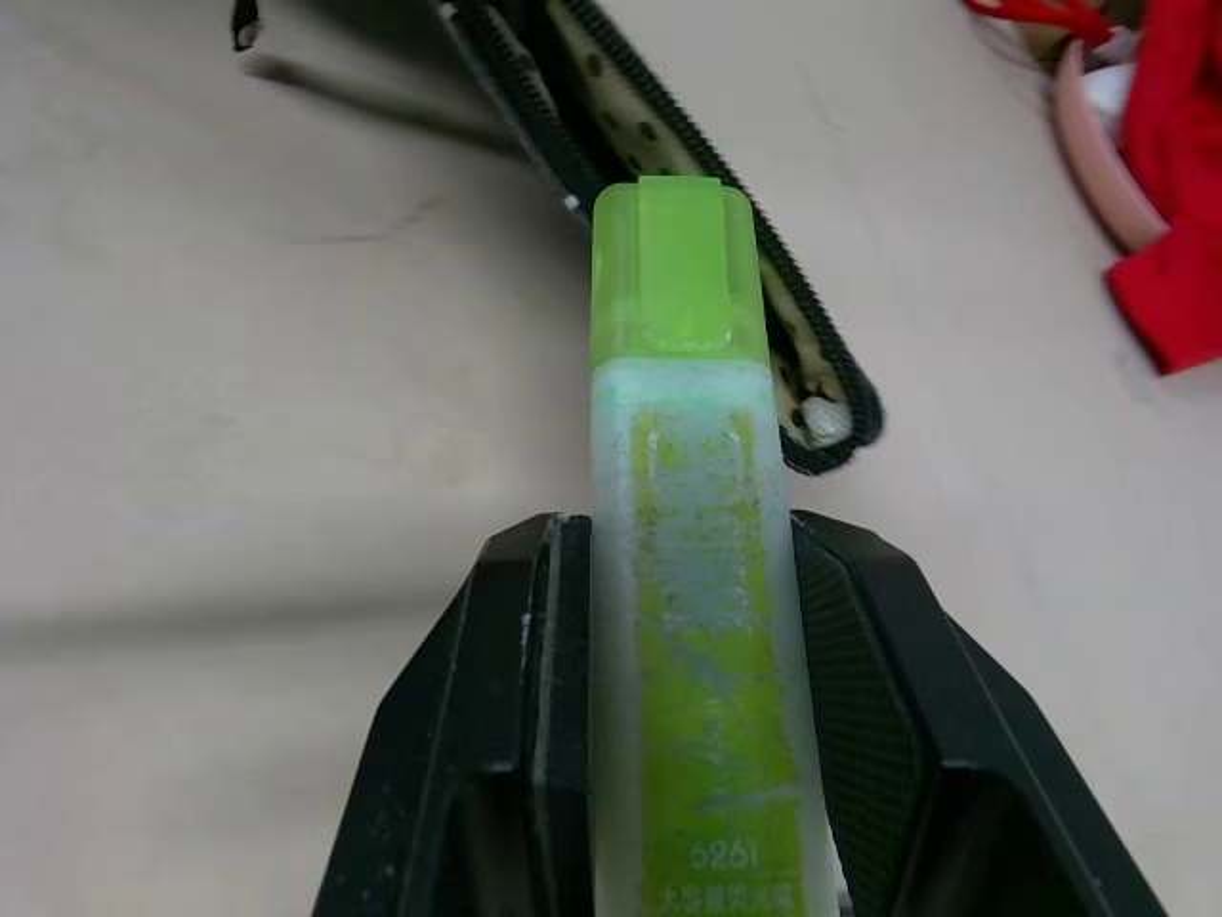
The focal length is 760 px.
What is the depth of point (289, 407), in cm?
16.8
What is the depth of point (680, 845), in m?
0.08
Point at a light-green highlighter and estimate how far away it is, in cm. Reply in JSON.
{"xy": [707, 793], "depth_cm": 7.7}
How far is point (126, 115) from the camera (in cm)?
17.6
